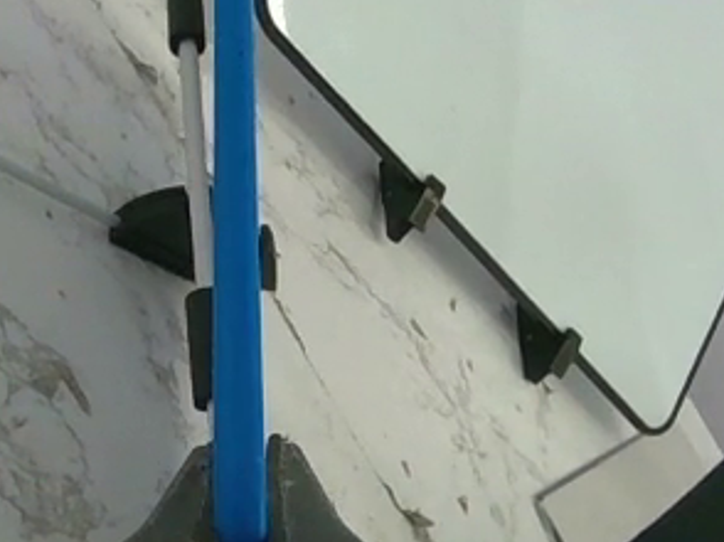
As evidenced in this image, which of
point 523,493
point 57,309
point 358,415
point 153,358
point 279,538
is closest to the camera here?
point 279,538

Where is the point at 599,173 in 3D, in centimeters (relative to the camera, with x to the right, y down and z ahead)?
(14.7, -6.0, 63.1)

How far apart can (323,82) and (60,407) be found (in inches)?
9.94

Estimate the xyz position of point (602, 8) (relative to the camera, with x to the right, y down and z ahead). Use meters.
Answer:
(0.147, -0.161, 0.629)

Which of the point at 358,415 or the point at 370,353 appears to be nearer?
the point at 358,415

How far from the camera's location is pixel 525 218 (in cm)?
59.0

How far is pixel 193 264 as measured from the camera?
0.381 m

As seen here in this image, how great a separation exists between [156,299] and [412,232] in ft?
0.801

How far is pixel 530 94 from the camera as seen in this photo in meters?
0.591

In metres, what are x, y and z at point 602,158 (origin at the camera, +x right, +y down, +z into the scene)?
(0.149, -0.069, 0.632)

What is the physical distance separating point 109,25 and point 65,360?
0.615 ft

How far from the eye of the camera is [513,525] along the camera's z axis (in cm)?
50.5

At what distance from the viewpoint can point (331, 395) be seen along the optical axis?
0.431 metres

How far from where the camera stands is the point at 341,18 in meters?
0.504

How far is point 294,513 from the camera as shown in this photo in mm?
113

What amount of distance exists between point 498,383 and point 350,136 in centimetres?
17.0

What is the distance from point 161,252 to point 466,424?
21.8 cm

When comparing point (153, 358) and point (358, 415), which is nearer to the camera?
point (153, 358)

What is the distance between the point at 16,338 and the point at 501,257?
33.7cm

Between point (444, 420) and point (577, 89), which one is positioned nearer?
point (444, 420)

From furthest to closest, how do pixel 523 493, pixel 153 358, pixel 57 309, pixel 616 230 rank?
pixel 616 230
pixel 523 493
pixel 153 358
pixel 57 309

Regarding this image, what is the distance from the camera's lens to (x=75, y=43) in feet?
1.340

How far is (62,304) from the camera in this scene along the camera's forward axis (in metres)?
0.326
